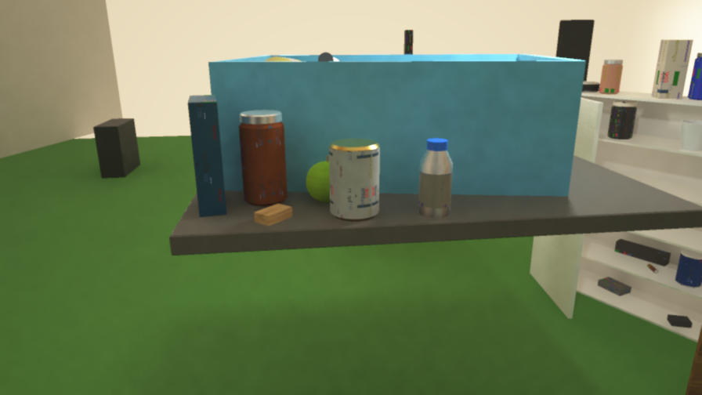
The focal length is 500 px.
If you stretched a string from the block at 273,214 straight to the bottle at 436,180, how long would it be? Report lengths in millimeters.
=> 240 millimetres
The block at 273,214 and the spot at pixel 491,357: which is further from the camera?
=> the spot at pixel 491,357
Which is farther out, the jar at 263,157 or the spot at pixel 28,294?
=> the spot at pixel 28,294
